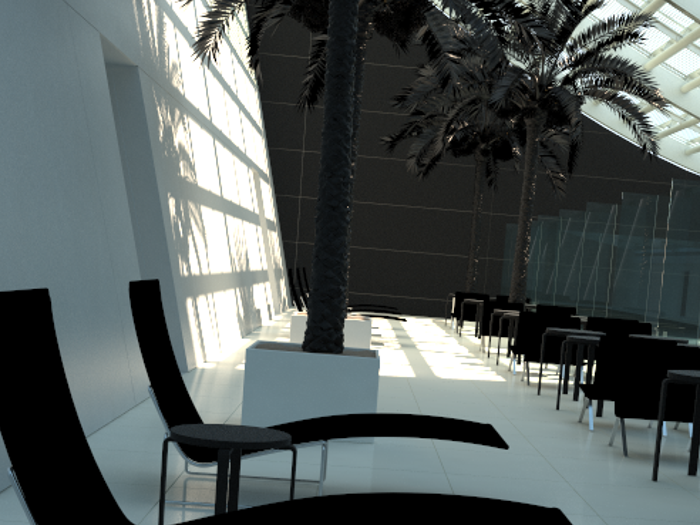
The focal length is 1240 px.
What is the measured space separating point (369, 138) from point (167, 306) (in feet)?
69.8

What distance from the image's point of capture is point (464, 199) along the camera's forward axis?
34.4 metres

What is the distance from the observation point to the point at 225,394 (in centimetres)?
1180

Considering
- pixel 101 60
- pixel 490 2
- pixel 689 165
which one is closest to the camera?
pixel 101 60

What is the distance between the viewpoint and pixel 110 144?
11.3 metres

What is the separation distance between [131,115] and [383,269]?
21.1 metres

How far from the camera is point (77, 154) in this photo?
9.88 metres

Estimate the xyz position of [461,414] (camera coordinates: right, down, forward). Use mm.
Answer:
(1052, 1434, 11591)

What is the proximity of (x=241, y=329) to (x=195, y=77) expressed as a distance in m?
3.90

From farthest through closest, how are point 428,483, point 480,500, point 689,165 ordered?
point 689,165 > point 428,483 > point 480,500

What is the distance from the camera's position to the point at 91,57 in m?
11.1

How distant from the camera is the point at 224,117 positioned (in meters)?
22.8

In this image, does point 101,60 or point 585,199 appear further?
point 585,199

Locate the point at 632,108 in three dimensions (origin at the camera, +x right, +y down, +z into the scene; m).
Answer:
(5.21, -2.81, 23.05)

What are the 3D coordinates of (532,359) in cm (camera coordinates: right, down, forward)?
(223, 118, 1498)

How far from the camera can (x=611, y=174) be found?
34.4 m

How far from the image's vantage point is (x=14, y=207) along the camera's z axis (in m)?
7.81

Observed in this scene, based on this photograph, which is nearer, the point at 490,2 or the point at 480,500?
the point at 480,500

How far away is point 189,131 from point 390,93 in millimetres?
17625

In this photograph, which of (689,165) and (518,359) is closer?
(518,359)

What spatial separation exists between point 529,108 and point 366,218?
12.4m

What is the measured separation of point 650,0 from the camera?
2472cm

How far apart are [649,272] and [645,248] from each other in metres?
0.35
